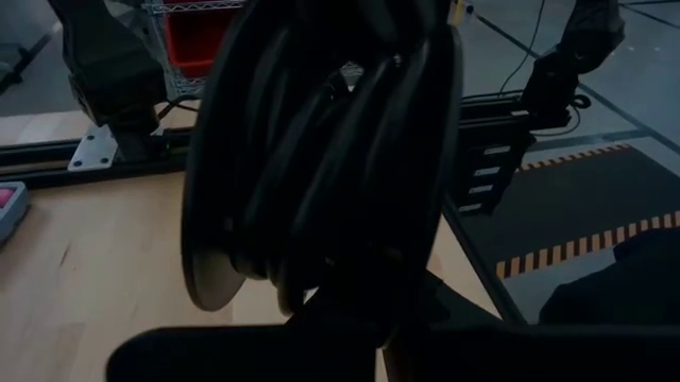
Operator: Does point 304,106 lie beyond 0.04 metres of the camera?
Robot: Yes.
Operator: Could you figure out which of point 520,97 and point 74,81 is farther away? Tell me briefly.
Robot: Point 520,97.
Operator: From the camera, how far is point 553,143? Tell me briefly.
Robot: The camera is 1.71 metres from point 553,143.
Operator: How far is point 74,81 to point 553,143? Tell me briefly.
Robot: The distance is about 1.91 metres.
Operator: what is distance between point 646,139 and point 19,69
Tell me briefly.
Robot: Around 3.67 metres.
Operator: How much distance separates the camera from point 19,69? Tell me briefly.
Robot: Estimated at 2.17 metres.
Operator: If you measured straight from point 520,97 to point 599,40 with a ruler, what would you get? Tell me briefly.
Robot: Straight line: 0.14 metres.
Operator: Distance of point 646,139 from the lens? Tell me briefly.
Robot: It's roughly 1.75 metres from the lens.
